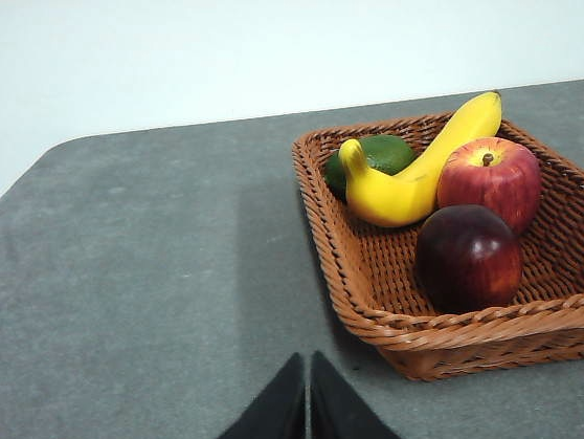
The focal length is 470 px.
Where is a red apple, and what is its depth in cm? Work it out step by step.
Pixel: (492, 172)
Endpoints: (446, 164), (539, 196)
Apparent size = sqrt((539 - 446)^2 + (196 - 164)^2) = 98 px
True size: about 6.5 cm
Depth = focal length * true size / apparent size = 470 * 6.5 / 98 = 31.2 cm
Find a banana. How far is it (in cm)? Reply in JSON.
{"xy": [399, 199], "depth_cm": 35.0}
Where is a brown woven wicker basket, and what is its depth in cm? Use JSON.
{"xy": [570, 311], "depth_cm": 21.4}
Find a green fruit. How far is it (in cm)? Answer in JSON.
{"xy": [389, 154], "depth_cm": 40.5}
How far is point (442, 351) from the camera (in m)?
0.23
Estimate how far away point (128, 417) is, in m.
0.26
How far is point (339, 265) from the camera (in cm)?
25.7
